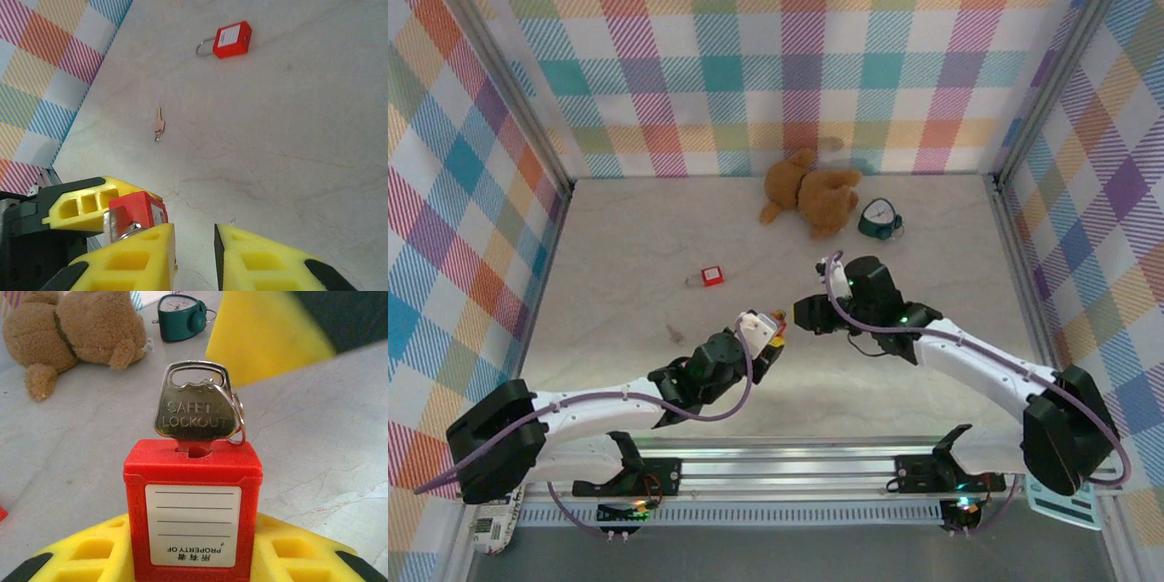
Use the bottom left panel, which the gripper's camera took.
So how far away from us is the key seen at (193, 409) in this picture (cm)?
7.5 centimetres.
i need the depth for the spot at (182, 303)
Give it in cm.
43.7 centimetres.
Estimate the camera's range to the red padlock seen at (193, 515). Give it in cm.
6.8 centimetres.
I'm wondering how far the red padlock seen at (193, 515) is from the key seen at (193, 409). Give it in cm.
3.2 centimetres.
